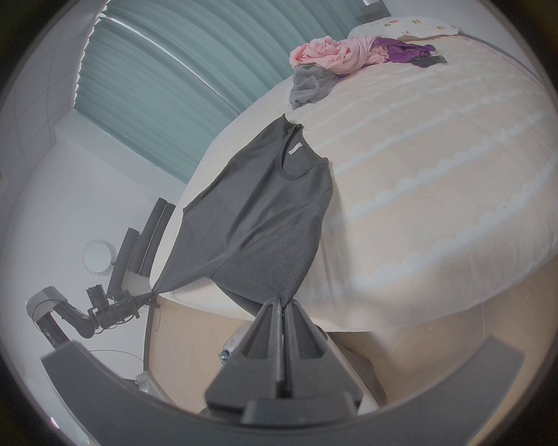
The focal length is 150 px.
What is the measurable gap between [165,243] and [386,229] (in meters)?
0.94

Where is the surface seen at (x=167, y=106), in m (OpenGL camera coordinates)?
(-1.327, 1.386, -1.236)

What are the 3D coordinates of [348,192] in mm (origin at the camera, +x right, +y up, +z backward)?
(90, 39, -181)

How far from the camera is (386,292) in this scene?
116 mm

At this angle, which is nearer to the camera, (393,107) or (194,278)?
(393,107)

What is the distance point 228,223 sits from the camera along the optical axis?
30.7 centimetres

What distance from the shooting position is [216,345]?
0.73 m

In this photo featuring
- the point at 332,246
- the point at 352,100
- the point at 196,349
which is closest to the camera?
the point at 332,246

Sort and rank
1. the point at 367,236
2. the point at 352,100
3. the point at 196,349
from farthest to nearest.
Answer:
the point at 196,349 → the point at 352,100 → the point at 367,236

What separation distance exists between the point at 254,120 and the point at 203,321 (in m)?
1.32

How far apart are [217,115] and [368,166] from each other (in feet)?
6.17

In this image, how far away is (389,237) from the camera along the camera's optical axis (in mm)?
131

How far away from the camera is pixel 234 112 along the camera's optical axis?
4.573 feet

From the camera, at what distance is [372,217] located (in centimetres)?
15.0

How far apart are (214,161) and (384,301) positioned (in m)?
0.89

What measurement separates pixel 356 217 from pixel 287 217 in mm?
86

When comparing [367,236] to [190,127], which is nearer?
[367,236]

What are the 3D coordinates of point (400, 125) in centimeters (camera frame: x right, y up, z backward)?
(18.3, 14.7, -16.2)

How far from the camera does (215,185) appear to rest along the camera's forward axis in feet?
1.61

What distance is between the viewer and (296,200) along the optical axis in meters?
0.21

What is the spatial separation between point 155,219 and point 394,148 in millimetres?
2661

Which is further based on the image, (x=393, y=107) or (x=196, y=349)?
(x=196, y=349)

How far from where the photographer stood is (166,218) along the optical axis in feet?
6.65
